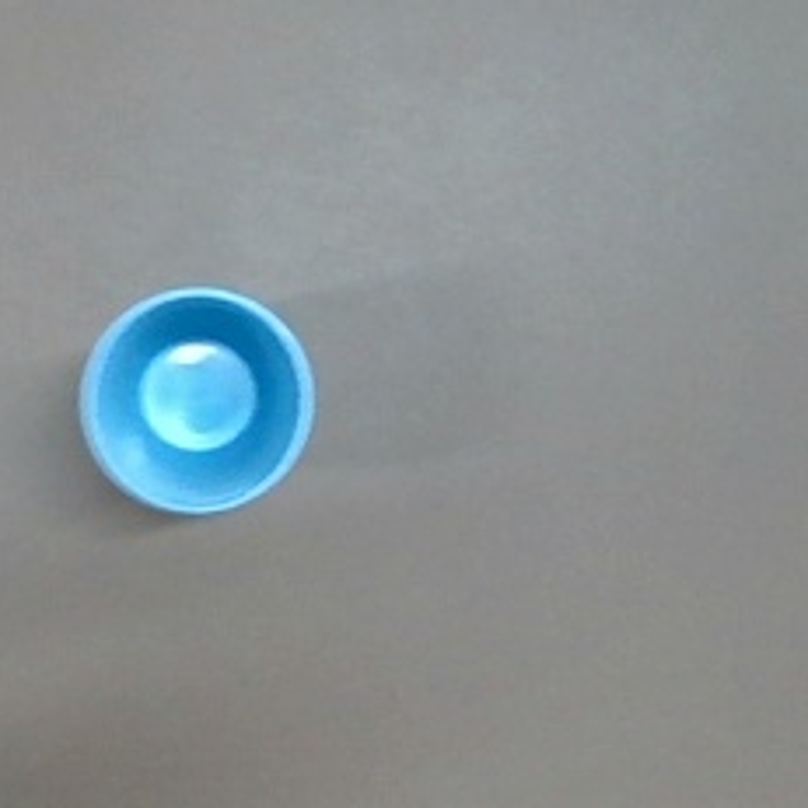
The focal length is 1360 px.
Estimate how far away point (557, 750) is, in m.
0.596
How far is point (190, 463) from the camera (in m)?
0.574
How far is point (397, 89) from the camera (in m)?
0.570
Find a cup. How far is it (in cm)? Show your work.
Location: (194, 404)
Opposite edges: (82, 400), (313, 400)
Span in the image = 313 - 82 = 231 px
Real span ≈ 9.1 cm
Distance = focal length * real span / span in the image = 1360 * 9.1 / 231 = 53.6 cm
